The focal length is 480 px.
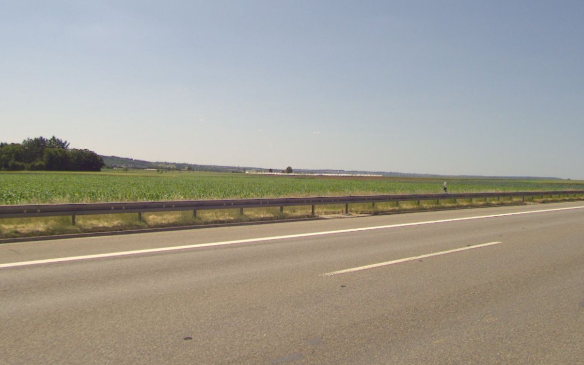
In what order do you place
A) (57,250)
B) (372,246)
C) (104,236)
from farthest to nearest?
(104,236)
(372,246)
(57,250)

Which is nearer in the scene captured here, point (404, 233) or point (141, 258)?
point (141, 258)

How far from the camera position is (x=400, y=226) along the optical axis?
15955 mm

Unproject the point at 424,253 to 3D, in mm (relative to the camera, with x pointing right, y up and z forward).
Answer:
(2632, -1377, 9996)

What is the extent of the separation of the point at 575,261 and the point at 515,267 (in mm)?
1737

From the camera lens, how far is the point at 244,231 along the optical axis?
13493mm

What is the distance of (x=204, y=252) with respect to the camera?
947 centimetres

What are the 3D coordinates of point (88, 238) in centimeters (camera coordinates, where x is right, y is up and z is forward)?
(-502, -133, 1141)

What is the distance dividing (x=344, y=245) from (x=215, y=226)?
5.15 metres

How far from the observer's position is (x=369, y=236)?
1289cm

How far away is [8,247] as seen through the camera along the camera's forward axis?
31.6 feet

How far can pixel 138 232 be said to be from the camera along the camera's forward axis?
12995mm

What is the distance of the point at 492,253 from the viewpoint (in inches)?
402

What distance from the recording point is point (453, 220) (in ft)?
60.3

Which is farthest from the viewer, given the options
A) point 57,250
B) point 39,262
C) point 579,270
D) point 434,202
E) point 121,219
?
point 434,202

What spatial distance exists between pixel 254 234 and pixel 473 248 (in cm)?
523

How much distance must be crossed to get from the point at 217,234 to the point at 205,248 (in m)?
2.46

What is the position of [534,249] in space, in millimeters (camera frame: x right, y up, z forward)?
(5242, -1399, 11122)

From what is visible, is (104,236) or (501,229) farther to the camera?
(501,229)

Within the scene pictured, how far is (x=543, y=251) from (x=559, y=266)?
1.86 m

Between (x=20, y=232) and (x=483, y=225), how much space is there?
552 inches

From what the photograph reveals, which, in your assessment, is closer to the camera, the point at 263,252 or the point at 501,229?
the point at 263,252

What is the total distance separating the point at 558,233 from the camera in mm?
14361
